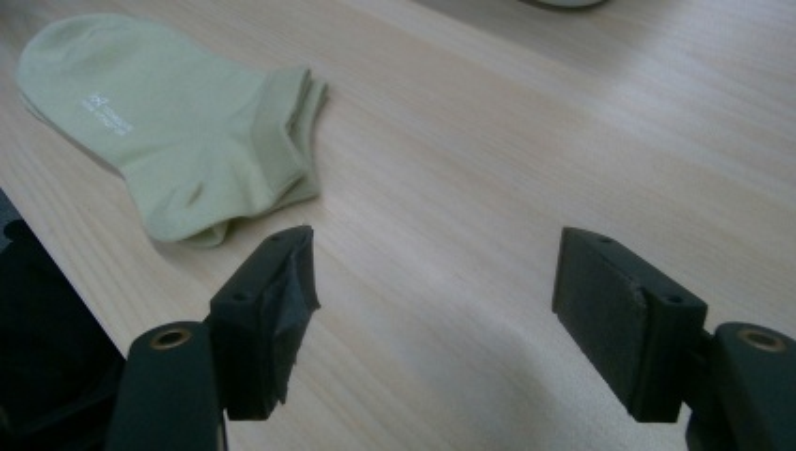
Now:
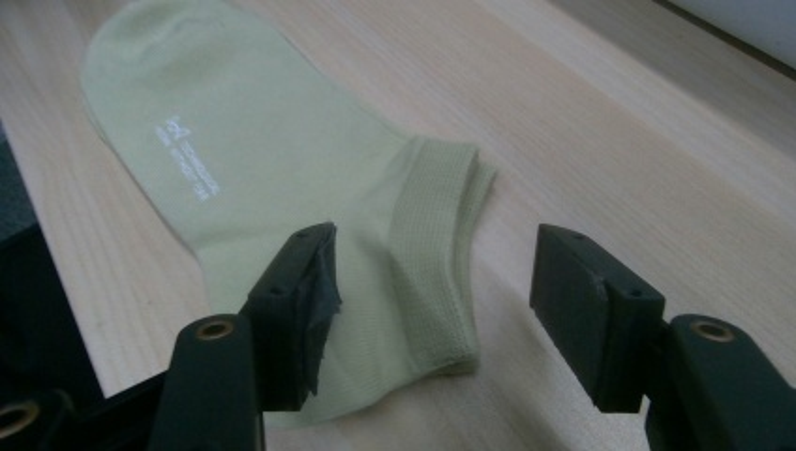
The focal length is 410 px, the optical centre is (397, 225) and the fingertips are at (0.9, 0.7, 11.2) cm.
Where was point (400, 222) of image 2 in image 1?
[259, 117]
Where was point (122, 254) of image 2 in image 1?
[64, 185]
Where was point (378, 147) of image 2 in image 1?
[247, 85]
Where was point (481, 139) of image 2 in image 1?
[320, 71]
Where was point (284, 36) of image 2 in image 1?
[175, 30]
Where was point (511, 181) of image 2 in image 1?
[341, 91]
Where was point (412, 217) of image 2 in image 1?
[267, 115]
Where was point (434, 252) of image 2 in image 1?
[276, 121]
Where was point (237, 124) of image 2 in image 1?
[144, 88]
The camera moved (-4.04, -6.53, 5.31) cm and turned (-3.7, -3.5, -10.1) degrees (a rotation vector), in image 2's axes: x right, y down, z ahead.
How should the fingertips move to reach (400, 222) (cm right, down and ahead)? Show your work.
Match in image 1: (259, 117)
Lens distortion: small
With the camera's turn undone = (259, 117) rotated by (3.7, 3.5, 10.1) degrees = (307, 70)
Parallax in y = 70 − 222 = -152 px
Pixels from centre = 70 − 225 = -155 px
Depth = (focal length × move down − pixels from centre × move ahead) ÷ parallax = (410 × (-6.53) − (-155) × 5.31) ÷ (-152) = (-2677.3 − (-823.05)) ÷ (-152) = -1854.25 ÷ (-152) = 12.2 cm
Right of the camera = (x − centre x) × depth ÷ focal length = (400 − 397) × 12.2 ÷ 410 = 0.1 cm
Down from the camera = (y − centre y) × depth ÷ focal length = (222 − 225) × 12.2 ÷ 410 = -0.1 cm
From the fingertips = (right, down, depth) − fingertips = (0.1, -0.1, 12.2) − (0.9, 0.7, 11.2) = (-0.8, -0.8, 1.0) cm
Would the fingertips close on that exact spot? maybe
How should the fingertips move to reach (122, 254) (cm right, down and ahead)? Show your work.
Match in image 1: (64, 185)
Lens distortion: small
With the camera's turn undone = (64, 185) rotated by (3.7, 3.5, 10.1) degrees = (114, 107)
Parallax in y = 107 − 254 = -147 px
Pixels from centre = 107 − 225 = -118 px
Depth = (focal length × move down − pixels from centre × move ahead) ÷ parallax = (410 × (-6.53) − (-118) × 5.31) ÷ (-147) = (-2677.3 − (-626.58)) ÷ (-147) = -2050.72 ÷ (-147) = 14.0 cm
Right of the camera = (x − centre x) × depth ÷ focal length = (122 − 397) × 14.0 ÷ 410 = -9.4 cm
Down from the camera = (y − centre y) × depth ÷ focal length = (254 − 225) × 14.0 ÷ 410 = 1.0 cm
From the fingertips = (right, down, depth) − fingertips = (-9.4, 1.0, 14.0) − (0.9, 0.7, 11.2) = (-10.3, 0.3, 2.8) cm
Would the fingertips close on that exact spot? no
